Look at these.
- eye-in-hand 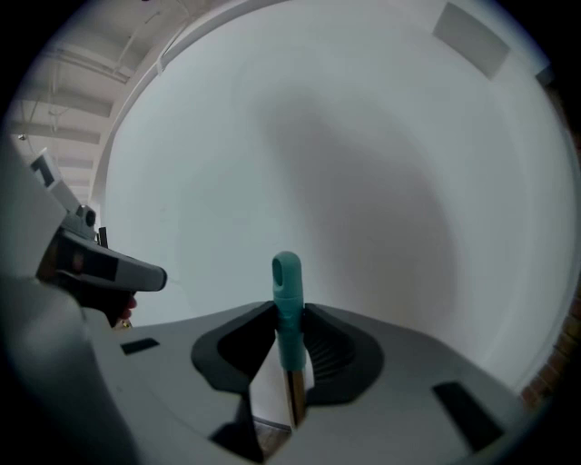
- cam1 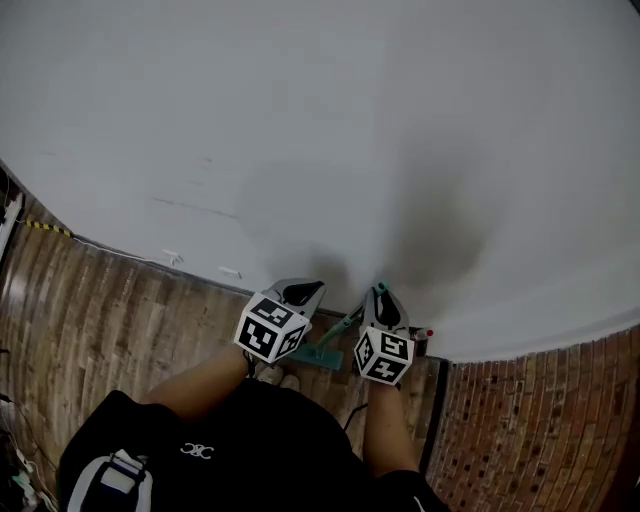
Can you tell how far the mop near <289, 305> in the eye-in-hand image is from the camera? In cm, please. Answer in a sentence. From the look of it, the mop near <289, 305> in the eye-in-hand image is 9.8 centimetres from the camera.
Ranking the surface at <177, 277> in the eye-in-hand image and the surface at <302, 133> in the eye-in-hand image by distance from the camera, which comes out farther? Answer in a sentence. Of the surface at <177, 277> in the eye-in-hand image and the surface at <302, 133> in the eye-in-hand image, the one farther from the camera is the surface at <177, 277> in the eye-in-hand image.
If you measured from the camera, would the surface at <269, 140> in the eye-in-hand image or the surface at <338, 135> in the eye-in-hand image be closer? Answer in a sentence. Of the surface at <269, 140> in the eye-in-hand image and the surface at <338, 135> in the eye-in-hand image, nearest the camera position is the surface at <338, 135> in the eye-in-hand image.
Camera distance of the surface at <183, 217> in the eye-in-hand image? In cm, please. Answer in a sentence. From where the picture was taken, the surface at <183, 217> in the eye-in-hand image is about 27.4 centimetres away.
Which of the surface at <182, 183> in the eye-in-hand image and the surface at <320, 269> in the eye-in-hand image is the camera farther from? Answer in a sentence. Of the surface at <182, 183> in the eye-in-hand image and the surface at <320, 269> in the eye-in-hand image, the one farther from the camera is the surface at <182, 183> in the eye-in-hand image.
